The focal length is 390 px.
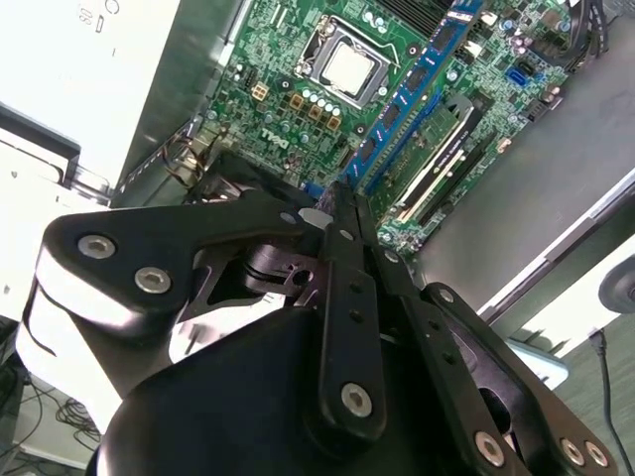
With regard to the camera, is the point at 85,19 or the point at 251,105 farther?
the point at 251,105

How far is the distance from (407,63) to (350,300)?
0.281 m

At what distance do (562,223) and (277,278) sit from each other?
0.642 feet

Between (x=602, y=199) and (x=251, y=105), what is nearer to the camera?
(x=602, y=199)

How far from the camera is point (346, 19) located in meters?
0.299

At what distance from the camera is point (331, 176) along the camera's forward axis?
0.371 m

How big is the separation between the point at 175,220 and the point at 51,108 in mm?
169

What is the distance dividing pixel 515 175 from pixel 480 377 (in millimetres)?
261

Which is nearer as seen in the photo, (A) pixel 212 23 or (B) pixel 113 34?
(B) pixel 113 34

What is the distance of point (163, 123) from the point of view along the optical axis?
26.1cm

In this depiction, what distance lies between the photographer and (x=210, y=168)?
0.281 m

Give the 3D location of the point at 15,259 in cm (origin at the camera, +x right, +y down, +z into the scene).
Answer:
(-35.5, 2.8, 45.8)

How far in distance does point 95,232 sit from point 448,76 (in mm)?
310

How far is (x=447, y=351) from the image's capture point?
0.087 meters

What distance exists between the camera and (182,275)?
7.7cm

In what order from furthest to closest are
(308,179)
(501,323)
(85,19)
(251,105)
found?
(308,179), (251,105), (501,323), (85,19)

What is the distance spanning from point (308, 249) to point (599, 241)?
0.605 feet

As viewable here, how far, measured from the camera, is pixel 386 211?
0.306m

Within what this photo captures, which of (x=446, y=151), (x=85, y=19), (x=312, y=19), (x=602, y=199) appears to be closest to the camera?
(x=85, y=19)

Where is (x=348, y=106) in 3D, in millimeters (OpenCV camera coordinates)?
(28, -110, 334)

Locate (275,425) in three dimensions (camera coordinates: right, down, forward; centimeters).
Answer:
(-0.7, 3.0, 6.2)

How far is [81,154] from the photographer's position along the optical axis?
0.217 m

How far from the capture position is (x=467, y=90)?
323 mm
